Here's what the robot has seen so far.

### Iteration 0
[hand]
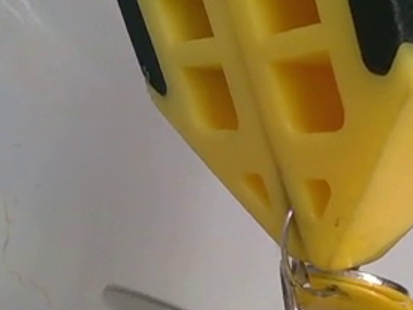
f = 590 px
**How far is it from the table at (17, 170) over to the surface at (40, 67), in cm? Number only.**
12.5


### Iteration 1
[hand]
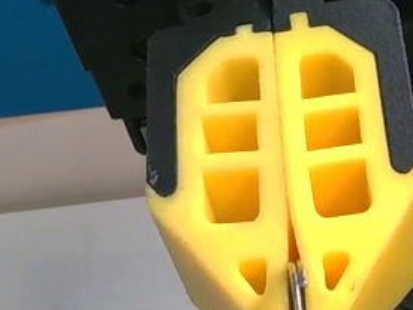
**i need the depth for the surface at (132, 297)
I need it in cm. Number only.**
66.8

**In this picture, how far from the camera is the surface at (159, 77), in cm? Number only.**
12.0


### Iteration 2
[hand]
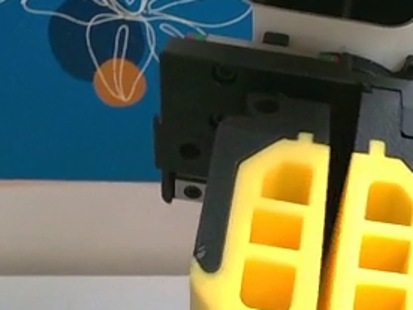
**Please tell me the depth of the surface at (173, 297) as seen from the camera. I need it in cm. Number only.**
76.7


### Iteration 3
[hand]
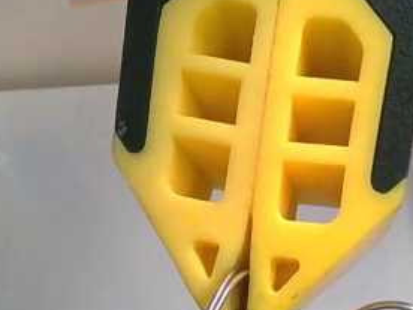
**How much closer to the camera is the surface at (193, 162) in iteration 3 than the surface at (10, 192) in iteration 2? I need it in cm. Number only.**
69.9


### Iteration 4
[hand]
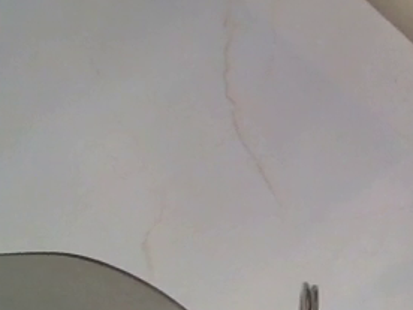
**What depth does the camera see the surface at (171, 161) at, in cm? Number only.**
35.8

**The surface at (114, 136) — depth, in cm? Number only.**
34.9

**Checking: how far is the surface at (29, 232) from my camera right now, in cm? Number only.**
29.3


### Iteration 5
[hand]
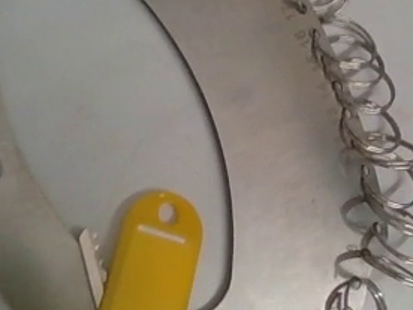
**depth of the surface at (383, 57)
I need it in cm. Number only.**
20.7

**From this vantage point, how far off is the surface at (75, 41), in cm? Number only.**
16.7

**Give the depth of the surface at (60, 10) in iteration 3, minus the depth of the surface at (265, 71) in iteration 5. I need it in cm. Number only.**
65.5

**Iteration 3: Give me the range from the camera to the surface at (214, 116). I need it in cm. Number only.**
10.9

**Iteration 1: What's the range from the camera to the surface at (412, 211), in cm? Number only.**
9.9

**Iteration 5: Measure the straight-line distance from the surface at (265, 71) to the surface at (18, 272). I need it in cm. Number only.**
9.2

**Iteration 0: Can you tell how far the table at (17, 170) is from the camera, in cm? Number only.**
58.8

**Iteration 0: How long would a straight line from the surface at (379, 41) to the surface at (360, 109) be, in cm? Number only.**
0.9

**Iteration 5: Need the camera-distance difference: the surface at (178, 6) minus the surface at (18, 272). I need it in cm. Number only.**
2.9

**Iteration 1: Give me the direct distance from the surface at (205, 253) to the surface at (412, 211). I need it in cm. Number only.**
3.7

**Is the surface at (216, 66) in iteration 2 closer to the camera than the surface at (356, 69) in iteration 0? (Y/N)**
N.

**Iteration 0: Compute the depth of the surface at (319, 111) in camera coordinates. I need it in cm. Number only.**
7.7

